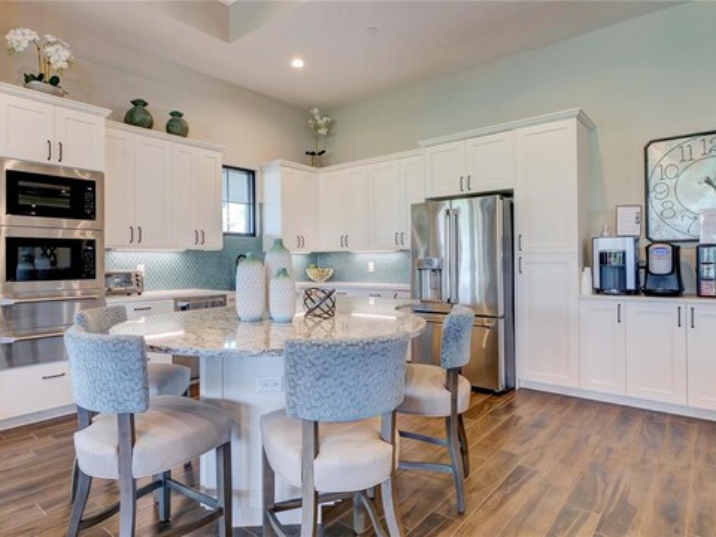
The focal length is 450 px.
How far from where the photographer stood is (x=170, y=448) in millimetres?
1522

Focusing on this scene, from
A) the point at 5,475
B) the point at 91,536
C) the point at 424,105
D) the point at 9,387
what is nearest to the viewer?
the point at 91,536

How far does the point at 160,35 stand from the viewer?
13.2ft

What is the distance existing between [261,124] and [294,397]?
4.89 meters

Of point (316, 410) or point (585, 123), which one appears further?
point (585, 123)

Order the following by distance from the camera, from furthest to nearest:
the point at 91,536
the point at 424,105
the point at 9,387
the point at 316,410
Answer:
the point at 424,105 > the point at 9,387 > the point at 91,536 > the point at 316,410

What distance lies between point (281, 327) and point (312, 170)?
412 cm

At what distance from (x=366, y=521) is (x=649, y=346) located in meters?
2.84

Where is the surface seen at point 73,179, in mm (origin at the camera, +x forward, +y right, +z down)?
(3315, -2197, -686)

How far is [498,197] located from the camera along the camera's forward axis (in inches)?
161

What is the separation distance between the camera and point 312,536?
145 centimetres

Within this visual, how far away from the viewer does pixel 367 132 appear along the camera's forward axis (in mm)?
5945

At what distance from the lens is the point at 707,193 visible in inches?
152

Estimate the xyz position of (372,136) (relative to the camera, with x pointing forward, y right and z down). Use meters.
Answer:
(5.90, 0.17, -1.73)

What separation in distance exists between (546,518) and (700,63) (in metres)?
3.89

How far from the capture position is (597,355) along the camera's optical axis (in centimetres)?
390

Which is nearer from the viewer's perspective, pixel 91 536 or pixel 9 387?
pixel 91 536

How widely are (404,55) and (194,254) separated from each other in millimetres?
3043

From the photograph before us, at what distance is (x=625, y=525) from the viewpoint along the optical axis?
2070 mm

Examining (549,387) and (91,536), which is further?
(549,387)

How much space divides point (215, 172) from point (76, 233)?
5.53ft

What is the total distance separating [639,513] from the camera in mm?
2169

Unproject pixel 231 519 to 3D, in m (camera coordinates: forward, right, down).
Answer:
(1.80, -0.52, 1.03)
